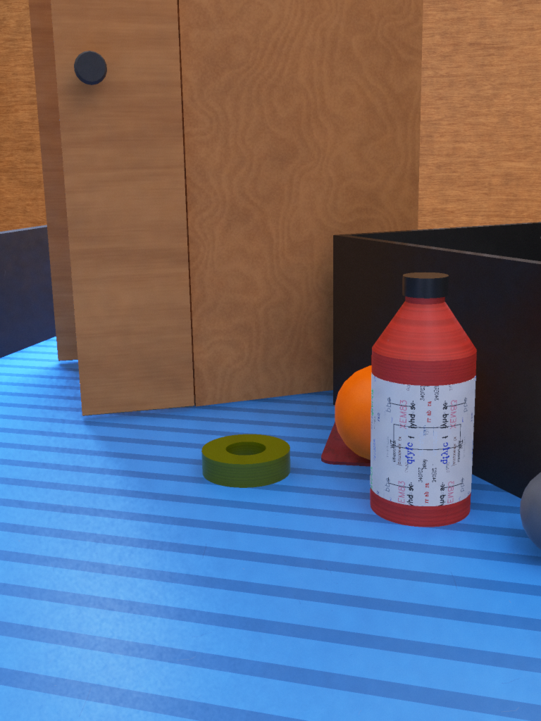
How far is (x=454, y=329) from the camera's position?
0.536m

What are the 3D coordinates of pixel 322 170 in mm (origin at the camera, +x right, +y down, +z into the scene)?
(51, -188, 815)

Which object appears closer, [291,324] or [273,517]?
[273,517]

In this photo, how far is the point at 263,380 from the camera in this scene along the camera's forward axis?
842 mm

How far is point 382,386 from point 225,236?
12.17 inches

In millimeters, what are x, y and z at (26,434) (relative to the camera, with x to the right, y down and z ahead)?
(-225, 68, 757)

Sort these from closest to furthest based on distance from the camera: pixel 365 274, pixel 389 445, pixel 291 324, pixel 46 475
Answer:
pixel 389 445, pixel 46 475, pixel 365 274, pixel 291 324

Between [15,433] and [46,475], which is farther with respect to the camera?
[15,433]

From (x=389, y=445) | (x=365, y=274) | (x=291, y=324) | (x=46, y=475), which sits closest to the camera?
(x=389, y=445)

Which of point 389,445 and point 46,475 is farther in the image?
point 46,475

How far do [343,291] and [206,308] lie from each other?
0.135 m

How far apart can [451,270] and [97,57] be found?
347 millimetres

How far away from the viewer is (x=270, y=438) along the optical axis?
0.675 m

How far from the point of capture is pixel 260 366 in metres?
0.838

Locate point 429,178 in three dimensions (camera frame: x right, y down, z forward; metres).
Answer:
(0.799, -0.916, 4.136)

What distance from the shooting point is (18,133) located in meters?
4.552

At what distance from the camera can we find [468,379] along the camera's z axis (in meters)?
0.538

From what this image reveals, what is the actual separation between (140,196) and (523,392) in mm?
389

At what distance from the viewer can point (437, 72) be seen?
401.0cm

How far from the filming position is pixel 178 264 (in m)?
0.781

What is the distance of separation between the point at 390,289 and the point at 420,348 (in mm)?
193

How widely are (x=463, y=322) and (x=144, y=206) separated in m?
0.317

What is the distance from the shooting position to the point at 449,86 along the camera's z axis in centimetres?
401.5
